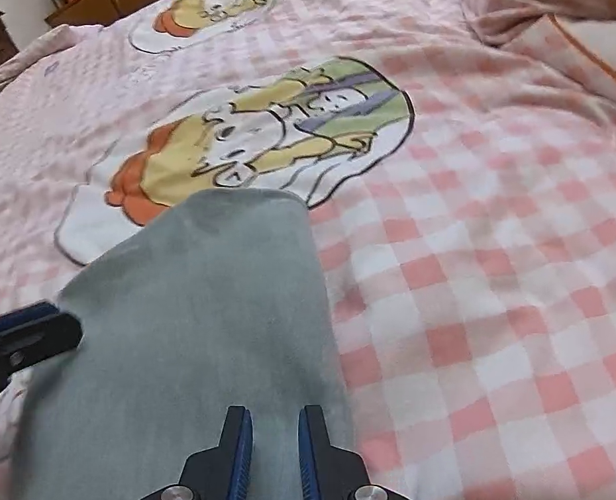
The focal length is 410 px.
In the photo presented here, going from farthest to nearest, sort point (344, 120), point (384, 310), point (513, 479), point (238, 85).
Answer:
point (238, 85) > point (344, 120) > point (384, 310) > point (513, 479)

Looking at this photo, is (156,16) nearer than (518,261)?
No

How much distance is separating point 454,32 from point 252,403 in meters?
0.415

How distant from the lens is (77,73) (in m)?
0.750

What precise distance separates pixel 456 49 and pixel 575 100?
115 millimetres

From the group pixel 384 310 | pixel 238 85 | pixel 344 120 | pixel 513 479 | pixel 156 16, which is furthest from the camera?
pixel 156 16

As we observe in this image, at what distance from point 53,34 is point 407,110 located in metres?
1.118

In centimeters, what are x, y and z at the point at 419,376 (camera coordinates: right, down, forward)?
(4.2, 4.6, 14.3)

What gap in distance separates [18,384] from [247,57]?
1.460 feet

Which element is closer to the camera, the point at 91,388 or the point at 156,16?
the point at 91,388

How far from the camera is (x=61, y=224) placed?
0.336 meters

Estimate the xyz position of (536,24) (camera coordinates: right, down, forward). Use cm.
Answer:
(20.3, -20.9, 28.2)

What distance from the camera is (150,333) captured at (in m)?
0.168

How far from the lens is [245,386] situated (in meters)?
0.142

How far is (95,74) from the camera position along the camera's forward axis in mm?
711

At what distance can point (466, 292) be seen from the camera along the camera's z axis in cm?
16.2

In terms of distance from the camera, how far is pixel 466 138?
24.9cm

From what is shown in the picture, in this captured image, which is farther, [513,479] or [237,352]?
[237,352]

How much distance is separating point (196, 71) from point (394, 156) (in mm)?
386

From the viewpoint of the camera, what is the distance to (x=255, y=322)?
159 mm

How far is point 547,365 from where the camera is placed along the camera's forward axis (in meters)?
0.132

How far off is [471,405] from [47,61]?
48.20 inches

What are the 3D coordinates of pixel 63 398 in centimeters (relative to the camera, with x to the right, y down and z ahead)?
(-11.4, 6.6, 15.5)
